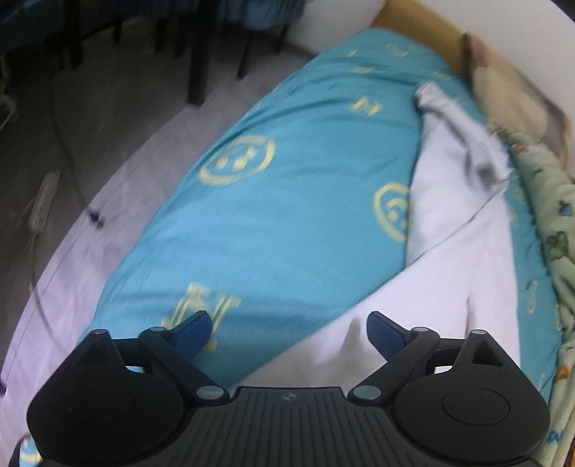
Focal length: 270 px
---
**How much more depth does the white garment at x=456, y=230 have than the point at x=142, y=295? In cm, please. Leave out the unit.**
11.4

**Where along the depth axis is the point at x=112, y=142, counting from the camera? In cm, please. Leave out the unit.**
64.1

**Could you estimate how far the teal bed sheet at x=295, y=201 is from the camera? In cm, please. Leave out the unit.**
24.0

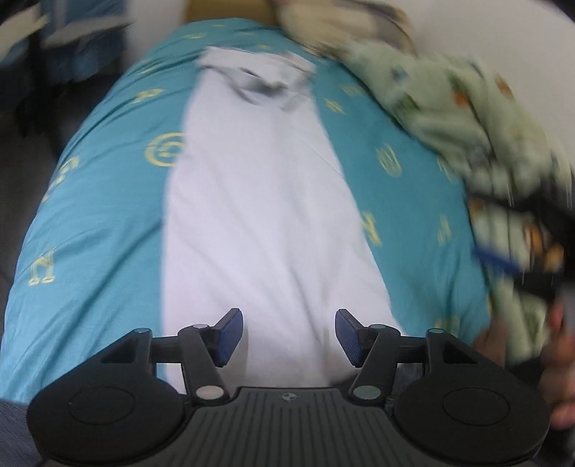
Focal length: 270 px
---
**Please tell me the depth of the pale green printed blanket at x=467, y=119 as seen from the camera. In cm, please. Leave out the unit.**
48.9

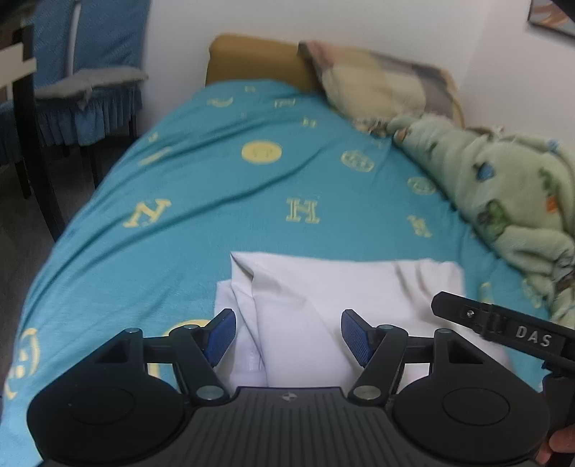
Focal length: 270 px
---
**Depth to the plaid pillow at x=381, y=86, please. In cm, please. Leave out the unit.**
72.6

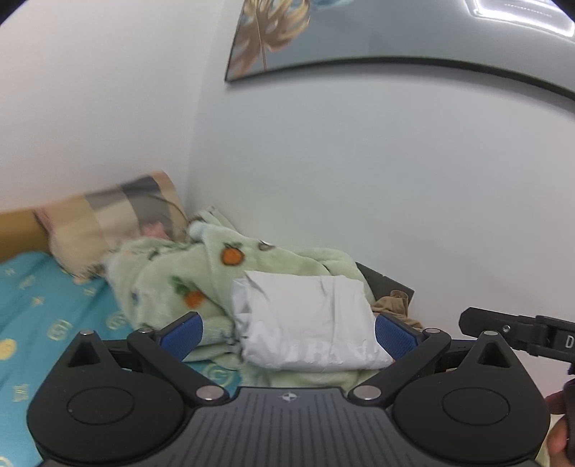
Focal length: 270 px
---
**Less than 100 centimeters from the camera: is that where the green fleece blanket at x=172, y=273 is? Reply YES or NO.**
YES

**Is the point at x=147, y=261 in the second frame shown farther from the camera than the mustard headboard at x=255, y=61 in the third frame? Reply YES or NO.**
NO

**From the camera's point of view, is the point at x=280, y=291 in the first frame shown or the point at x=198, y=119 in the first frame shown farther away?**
point at x=198, y=119 in the first frame shown

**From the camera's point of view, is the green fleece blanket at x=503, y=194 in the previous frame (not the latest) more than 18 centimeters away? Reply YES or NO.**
YES

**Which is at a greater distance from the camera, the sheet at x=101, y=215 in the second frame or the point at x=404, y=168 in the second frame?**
point at x=404, y=168 in the second frame

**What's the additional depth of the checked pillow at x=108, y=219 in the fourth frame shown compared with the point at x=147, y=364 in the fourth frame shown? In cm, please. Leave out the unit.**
85.1

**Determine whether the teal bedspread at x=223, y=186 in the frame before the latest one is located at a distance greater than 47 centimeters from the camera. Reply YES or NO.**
NO

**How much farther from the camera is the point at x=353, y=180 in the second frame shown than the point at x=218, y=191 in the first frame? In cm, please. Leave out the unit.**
17.5

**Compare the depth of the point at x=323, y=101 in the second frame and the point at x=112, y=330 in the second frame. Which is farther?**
point at x=323, y=101 in the second frame

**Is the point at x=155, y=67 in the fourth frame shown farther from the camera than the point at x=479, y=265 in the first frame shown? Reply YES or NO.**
YES

